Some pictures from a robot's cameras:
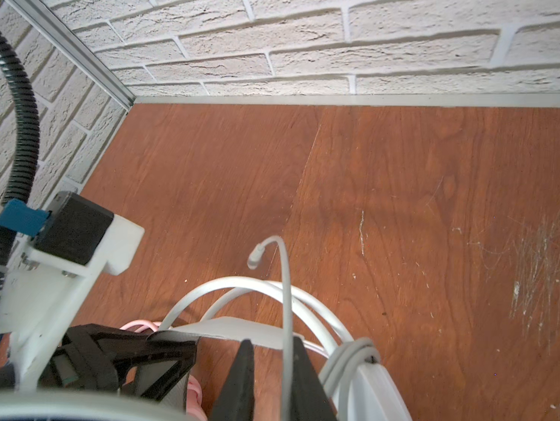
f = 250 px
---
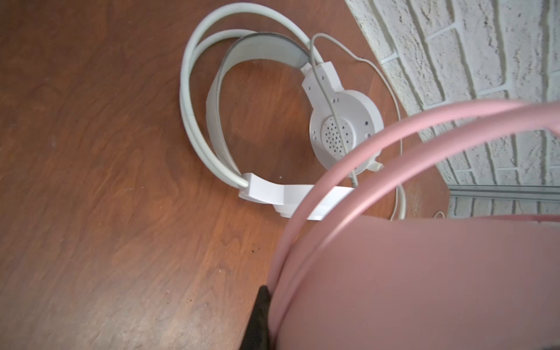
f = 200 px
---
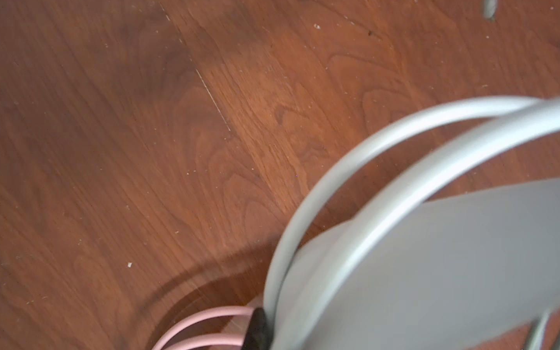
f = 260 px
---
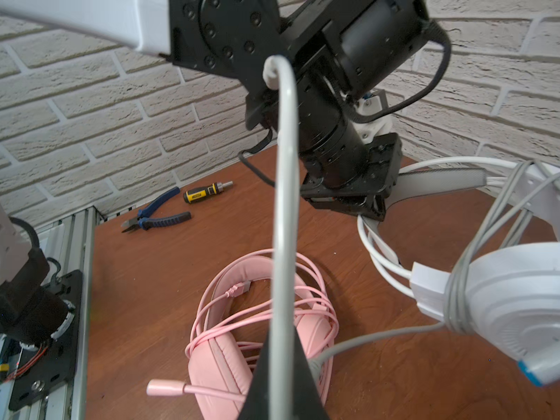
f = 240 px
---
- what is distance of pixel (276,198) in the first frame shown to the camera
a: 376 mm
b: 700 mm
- a: 376 mm
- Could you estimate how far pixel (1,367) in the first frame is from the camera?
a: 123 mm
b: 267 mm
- a: 123 mm
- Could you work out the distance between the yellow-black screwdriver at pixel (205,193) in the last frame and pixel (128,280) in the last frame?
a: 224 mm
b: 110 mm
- a: 224 mm
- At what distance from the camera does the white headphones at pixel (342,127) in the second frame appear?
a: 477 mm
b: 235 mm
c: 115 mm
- b: 235 mm
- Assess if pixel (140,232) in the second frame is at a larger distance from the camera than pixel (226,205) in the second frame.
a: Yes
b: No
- b: No
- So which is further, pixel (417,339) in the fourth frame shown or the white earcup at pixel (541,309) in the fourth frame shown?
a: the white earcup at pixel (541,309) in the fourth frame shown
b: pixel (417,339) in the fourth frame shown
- b: pixel (417,339) in the fourth frame shown
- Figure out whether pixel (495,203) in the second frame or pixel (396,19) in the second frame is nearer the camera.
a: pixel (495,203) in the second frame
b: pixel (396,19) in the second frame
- b: pixel (396,19) in the second frame
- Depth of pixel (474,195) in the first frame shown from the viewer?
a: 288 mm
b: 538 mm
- a: 288 mm
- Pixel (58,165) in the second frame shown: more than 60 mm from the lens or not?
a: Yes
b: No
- a: Yes
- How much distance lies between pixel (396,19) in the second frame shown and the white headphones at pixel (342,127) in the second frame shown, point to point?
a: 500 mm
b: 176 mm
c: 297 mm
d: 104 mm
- c: 297 mm
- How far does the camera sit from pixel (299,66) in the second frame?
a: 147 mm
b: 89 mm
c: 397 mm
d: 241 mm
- d: 241 mm
